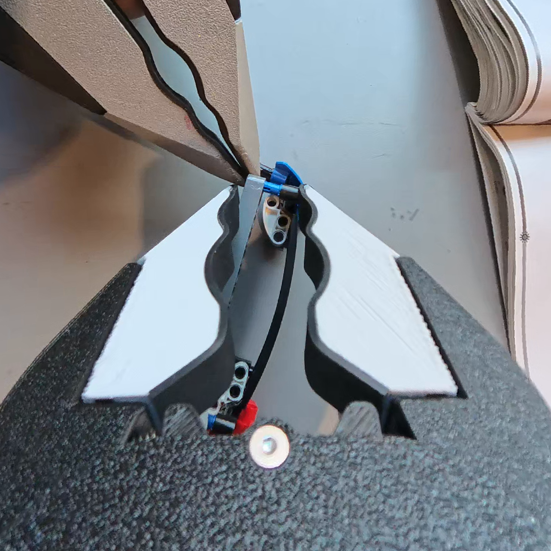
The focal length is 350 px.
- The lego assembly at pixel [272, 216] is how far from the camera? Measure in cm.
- 14.9 centimetres
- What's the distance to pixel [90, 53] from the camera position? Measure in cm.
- 10.2 centimetres
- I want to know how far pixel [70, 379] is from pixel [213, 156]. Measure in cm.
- 9.4 centimetres
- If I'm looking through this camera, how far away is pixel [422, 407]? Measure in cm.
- 6.6 centimetres
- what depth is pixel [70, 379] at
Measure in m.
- 0.068 metres
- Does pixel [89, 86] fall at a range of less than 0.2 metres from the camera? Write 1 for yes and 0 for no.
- 1
